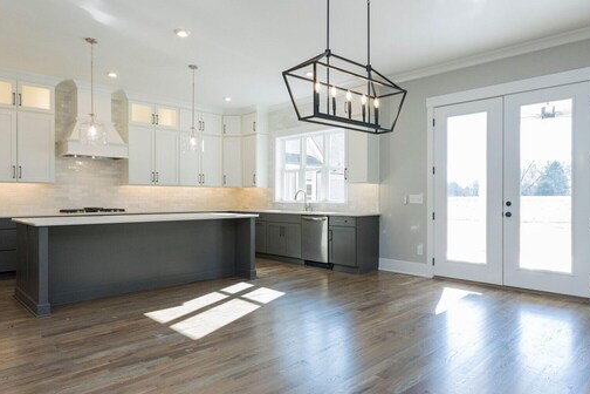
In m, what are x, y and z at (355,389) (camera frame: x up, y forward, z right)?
(-1.12, 2.37, 0.35)

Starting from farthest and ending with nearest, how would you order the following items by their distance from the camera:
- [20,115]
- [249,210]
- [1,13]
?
[249,210], [20,115], [1,13]

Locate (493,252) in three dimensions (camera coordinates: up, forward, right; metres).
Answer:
(-0.69, 5.03, 2.45)

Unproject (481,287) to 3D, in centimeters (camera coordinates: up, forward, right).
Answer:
(-111, 500, 229)

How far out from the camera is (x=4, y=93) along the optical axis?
585 centimetres

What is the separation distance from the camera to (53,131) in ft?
20.3

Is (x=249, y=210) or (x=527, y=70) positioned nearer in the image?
(x=527, y=70)

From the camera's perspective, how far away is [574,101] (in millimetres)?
4409

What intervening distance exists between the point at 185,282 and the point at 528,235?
417 cm

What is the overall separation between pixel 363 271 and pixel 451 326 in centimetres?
242

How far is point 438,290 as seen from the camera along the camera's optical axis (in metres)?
4.87

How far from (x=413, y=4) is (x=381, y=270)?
3.75m

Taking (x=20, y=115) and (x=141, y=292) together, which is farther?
(x=20, y=115)

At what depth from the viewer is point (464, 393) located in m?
2.33

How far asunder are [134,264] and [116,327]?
136 cm

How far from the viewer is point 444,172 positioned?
18.0 feet

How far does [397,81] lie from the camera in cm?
596

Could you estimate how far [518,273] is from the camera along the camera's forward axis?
4.84 m

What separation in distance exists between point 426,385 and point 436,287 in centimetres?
273

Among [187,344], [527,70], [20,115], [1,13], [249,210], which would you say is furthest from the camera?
[249,210]

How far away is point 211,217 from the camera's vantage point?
16.8ft

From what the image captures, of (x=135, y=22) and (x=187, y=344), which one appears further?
(x=135, y=22)

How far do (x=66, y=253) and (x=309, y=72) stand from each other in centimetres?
378
